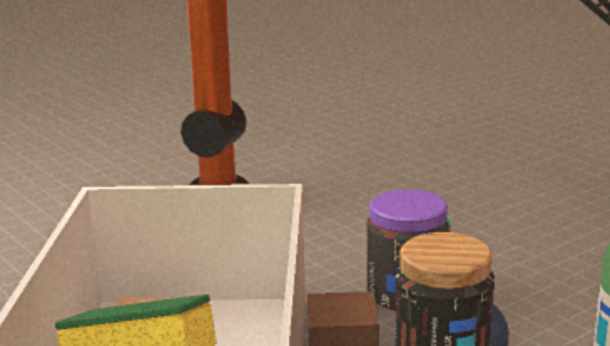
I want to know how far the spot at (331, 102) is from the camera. 152.7 centimeters
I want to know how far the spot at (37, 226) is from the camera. 109.4 centimeters
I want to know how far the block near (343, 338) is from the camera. 75.2 centimeters
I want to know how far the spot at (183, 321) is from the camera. 64.7 centimeters
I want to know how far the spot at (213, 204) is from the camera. 87.3 centimeters
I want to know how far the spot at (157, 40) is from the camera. 196.3 centimeters
